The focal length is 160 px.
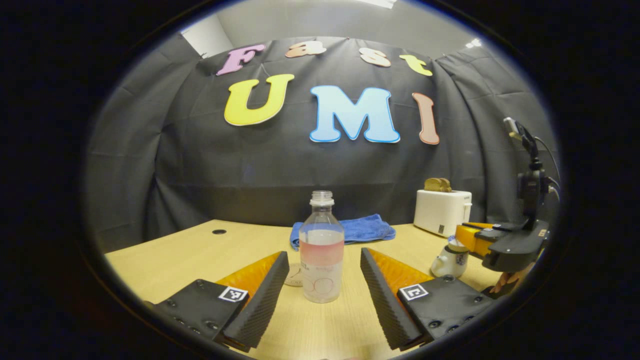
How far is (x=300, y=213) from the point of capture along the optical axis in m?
0.565

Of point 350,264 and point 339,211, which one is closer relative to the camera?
point 350,264

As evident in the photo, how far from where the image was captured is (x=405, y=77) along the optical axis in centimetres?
53.8

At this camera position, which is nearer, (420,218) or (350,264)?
(350,264)

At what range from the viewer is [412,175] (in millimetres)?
569

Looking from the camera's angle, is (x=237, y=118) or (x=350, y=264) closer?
(x=350, y=264)

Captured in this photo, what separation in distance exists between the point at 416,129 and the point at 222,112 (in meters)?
0.831

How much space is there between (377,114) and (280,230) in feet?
2.017

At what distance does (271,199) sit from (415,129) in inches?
26.30

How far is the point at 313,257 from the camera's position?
17.1 centimetres

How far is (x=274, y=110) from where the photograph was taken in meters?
0.534

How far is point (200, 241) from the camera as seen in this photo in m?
0.344

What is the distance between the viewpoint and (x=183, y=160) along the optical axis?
0.532 m

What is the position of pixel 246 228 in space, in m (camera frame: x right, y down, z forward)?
(-0.266, 0.187, 0.520)

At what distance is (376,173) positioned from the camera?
56.1cm

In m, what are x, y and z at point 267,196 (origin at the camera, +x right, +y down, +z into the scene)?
(-0.190, 0.057, 0.557)

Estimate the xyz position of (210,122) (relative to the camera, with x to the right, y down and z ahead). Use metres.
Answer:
(-0.472, -0.296, 0.527)

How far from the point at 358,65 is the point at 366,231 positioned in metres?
0.791

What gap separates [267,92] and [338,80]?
0.983ft

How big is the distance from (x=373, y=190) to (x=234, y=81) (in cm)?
81.8

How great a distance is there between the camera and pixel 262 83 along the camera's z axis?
0.524 meters
